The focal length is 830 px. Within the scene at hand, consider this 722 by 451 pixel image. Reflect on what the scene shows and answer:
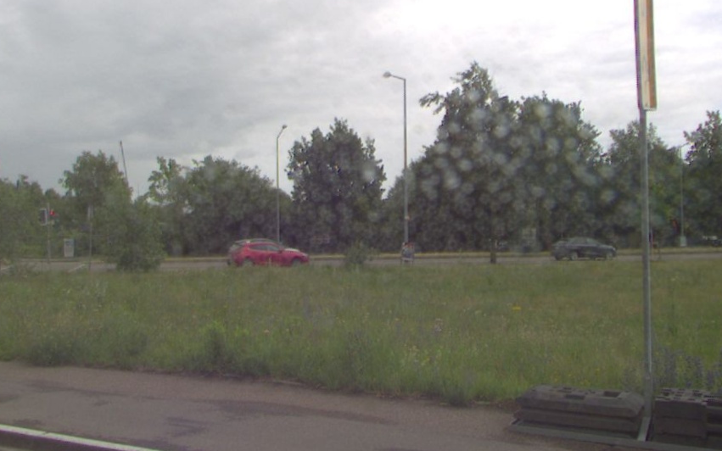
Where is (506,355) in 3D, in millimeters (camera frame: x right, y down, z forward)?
(1495, 1309, 8798)

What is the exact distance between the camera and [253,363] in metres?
8.37

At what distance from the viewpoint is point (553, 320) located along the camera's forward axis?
14.8 meters

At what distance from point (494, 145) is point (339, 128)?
2615 centimetres

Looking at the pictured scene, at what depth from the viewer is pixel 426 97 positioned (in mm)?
46692

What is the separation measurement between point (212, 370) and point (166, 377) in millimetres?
482

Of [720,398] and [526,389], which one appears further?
[526,389]

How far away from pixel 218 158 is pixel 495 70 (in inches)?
1292

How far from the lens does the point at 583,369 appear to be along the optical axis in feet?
27.6

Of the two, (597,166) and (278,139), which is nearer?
(278,139)

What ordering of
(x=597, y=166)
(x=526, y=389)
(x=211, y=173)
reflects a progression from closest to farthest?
1. (x=526, y=389)
2. (x=211, y=173)
3. (x=597, y=166)

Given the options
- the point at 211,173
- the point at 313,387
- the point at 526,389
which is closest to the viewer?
the point at 526,389

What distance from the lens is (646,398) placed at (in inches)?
254

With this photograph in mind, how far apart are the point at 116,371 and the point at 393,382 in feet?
10.6

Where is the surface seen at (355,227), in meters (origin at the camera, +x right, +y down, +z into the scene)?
(-0.56, 0.17, 75.97)

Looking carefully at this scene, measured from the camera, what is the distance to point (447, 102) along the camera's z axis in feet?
154

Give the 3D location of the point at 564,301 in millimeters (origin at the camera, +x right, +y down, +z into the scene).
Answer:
(4668, 1702, 19655)

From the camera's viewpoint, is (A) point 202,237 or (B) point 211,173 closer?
(B) point 211,173

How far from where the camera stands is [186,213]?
244 ft

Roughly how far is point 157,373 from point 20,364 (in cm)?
188

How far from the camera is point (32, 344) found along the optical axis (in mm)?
9355

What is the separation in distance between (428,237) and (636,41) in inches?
2937

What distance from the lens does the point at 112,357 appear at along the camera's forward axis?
9.31 meters
